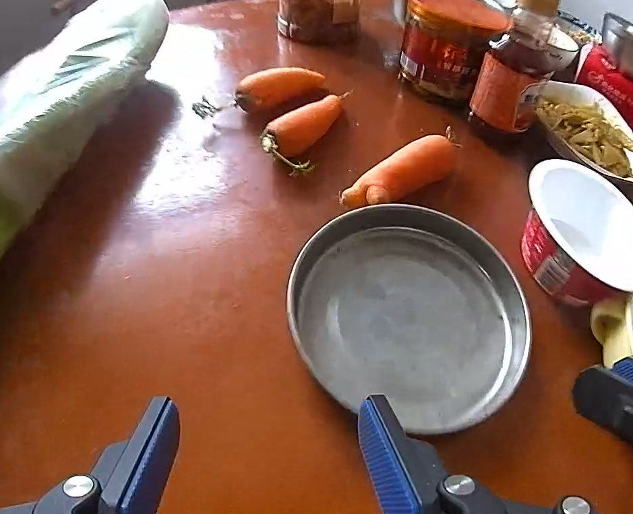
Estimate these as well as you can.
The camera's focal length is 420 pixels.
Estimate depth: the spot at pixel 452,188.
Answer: ~30.4 cm
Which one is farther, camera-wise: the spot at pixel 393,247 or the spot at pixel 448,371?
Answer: The spot at pixel 393,247
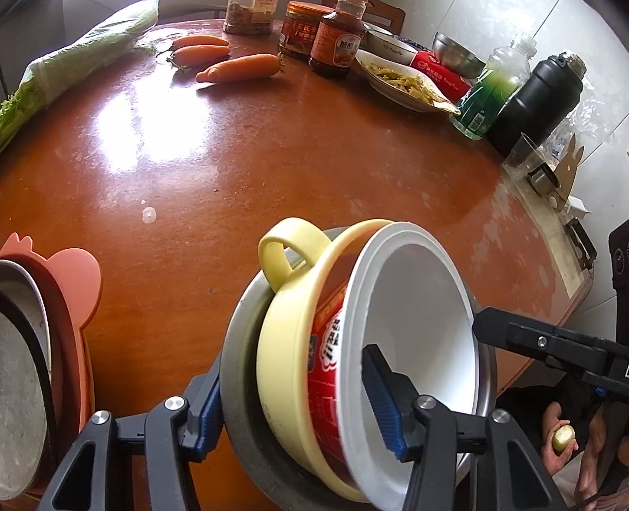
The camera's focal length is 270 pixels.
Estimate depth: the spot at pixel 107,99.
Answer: ~20.1 cm
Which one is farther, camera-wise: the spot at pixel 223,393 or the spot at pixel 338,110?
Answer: The spot at pixel 338,110
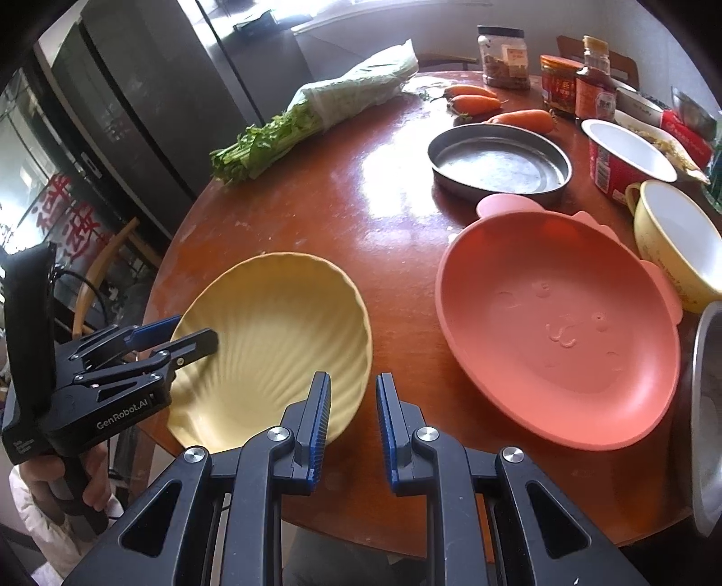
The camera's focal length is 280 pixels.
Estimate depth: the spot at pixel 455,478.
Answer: ~5.9 cm
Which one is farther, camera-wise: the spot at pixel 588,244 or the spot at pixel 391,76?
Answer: The spot at pixel 391,76
